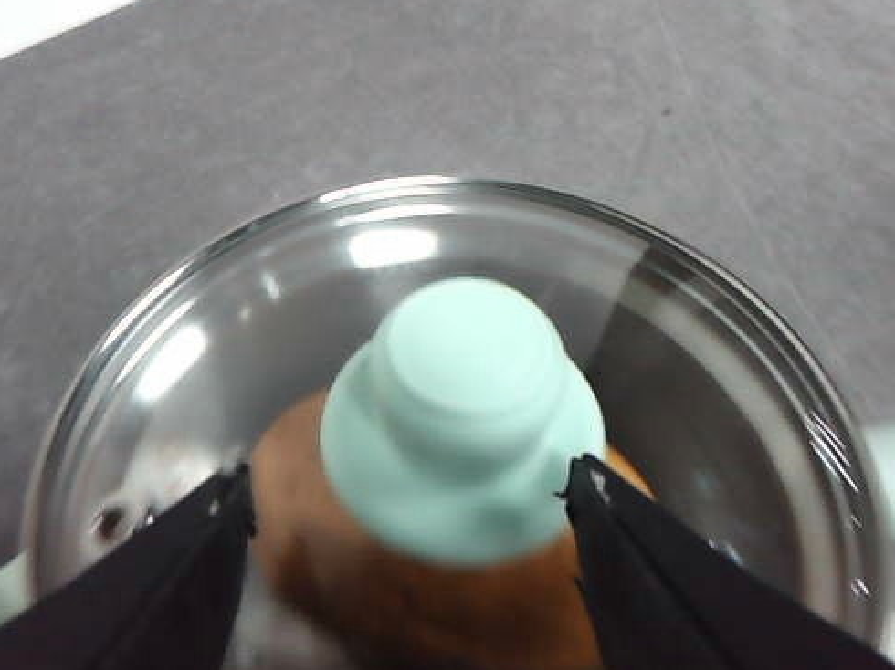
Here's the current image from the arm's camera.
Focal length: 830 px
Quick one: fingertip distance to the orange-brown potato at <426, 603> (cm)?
3.4
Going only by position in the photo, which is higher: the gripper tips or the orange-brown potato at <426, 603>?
The gripper tips
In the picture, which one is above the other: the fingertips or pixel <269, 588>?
The fingertips
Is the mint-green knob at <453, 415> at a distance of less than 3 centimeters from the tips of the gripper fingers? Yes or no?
Yes
